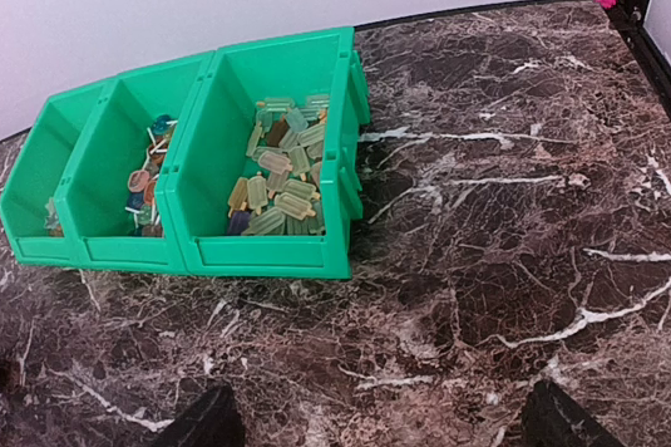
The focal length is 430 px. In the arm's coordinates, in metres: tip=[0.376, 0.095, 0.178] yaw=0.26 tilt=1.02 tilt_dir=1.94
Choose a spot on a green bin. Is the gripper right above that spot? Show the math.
Green bin: at (296, 68)
Going straight down, the gripper lands at: (432, 423)
Error right in the image ≈ -0.092 m
Error up in the image ≈ 0.264 m
Image right, in the arm's axes = (cos(yaw), sin(yaw)) = (cos(0.26), sin(0.26)) = (0.966, 0.257)
Image up, in the arm's axes = (-sin(yaw), cos(yaw)) = (-0.257, 0.966)
Move = error right × image right + error up × image up = -0.092 × (0.966, 0.257) + 0.264 × (-0.257, 0.966) = (-0.157, 0.231) m
Goal = tip + move = (0.376, 0.095) + (-0.157, 0.231) = (0.219, 0.326) m
Distance to move = √((-0.157)² + 0.231²) = 0.279 m
Lined up (within 0.02 m)? 0.279 ≥ 0.02, so no
